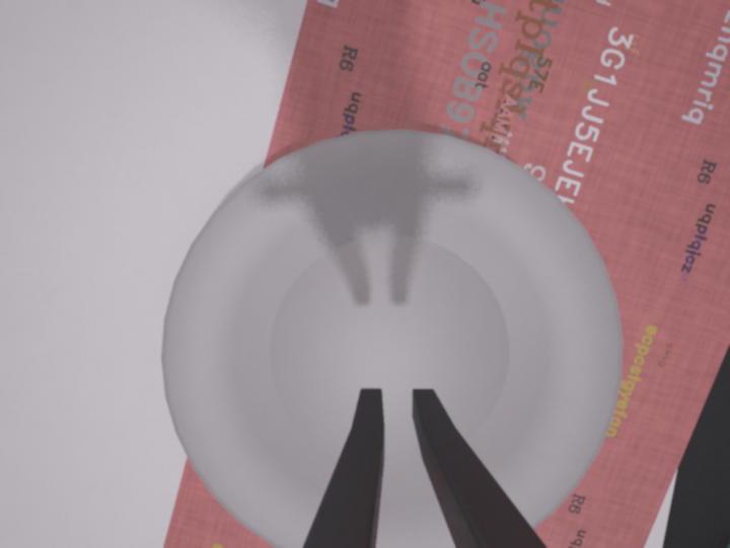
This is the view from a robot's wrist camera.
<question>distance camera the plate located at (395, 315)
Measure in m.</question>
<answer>0.209 m</answer>
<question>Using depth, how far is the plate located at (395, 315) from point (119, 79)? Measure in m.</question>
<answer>0.205 m</answer>
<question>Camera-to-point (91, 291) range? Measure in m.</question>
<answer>0.213 m</answer>
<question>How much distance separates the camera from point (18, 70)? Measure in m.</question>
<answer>0.200 m</answer>
